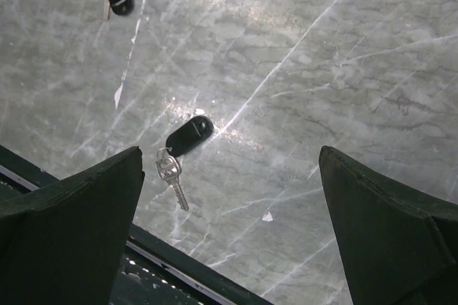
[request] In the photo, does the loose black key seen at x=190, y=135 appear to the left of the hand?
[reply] yes
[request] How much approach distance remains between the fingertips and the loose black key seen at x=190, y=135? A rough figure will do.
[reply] Approx. 3 in.
